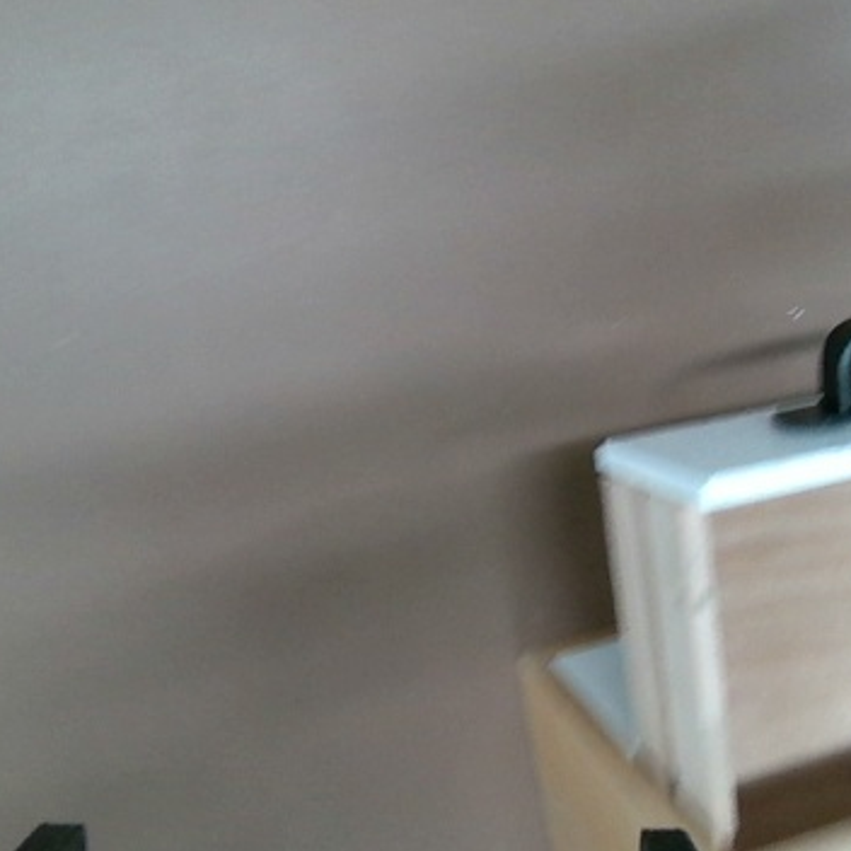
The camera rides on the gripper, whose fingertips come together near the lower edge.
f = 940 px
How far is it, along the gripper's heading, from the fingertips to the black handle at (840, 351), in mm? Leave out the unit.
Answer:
188
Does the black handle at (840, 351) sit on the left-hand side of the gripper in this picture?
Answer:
Nope.
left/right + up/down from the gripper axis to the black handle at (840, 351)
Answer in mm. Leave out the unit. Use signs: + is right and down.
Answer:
(162, -98)
